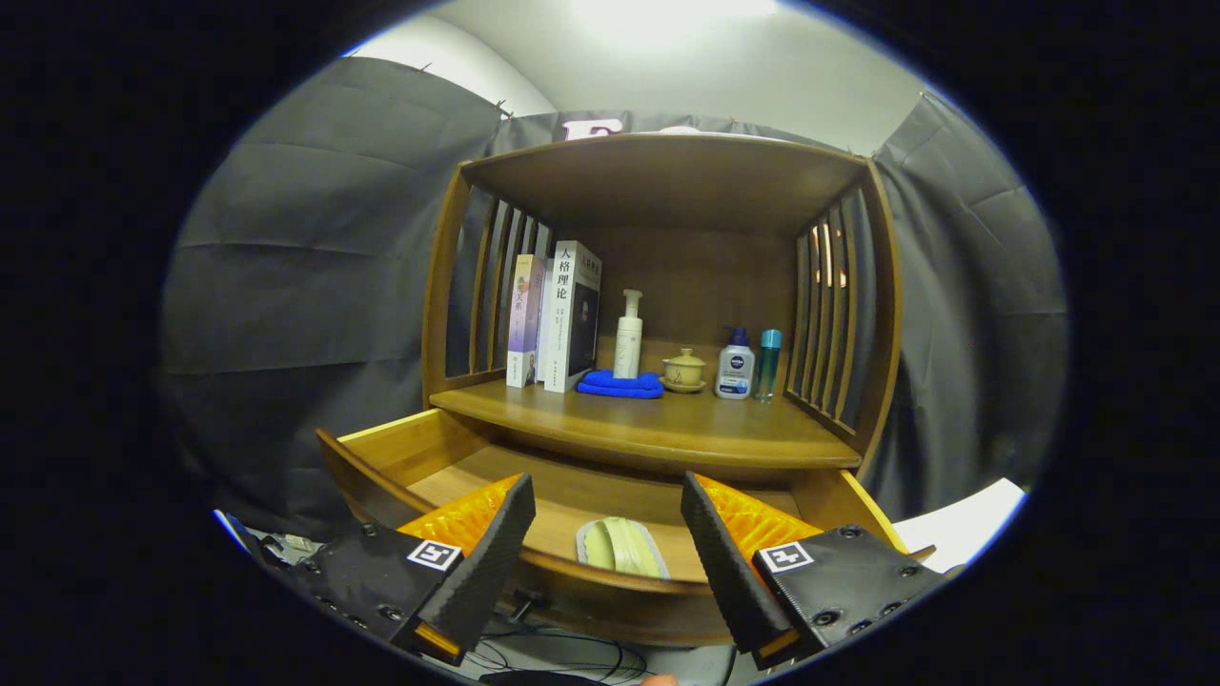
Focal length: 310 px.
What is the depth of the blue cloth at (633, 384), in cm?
48.8
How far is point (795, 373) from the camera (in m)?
0.53
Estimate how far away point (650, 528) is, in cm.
28.7
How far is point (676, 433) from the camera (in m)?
0.33
